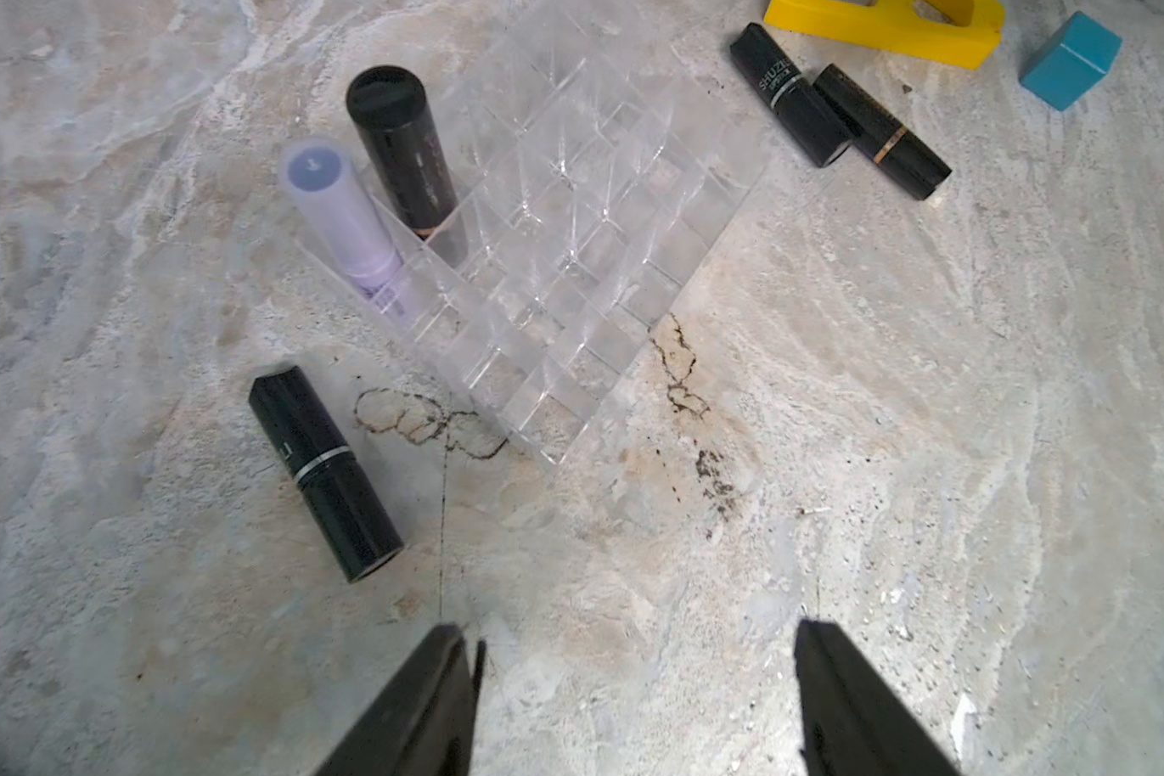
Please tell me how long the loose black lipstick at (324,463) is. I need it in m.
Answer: That's around 0.076 metres.
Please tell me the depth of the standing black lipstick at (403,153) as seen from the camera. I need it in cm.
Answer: It's 16.0 centimetres away.
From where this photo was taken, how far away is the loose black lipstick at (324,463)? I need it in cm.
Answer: About 20.0 centimetres.
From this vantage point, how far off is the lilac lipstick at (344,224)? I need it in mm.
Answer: It's about 153 millimetres away.
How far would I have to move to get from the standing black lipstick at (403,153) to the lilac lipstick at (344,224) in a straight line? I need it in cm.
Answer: I get 2.5 centimetres.
